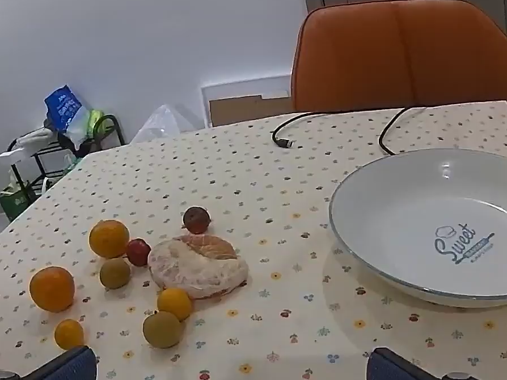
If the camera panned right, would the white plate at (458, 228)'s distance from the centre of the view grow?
no
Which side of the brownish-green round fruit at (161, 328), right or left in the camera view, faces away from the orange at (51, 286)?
right
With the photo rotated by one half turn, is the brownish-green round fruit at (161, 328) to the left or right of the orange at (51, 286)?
left
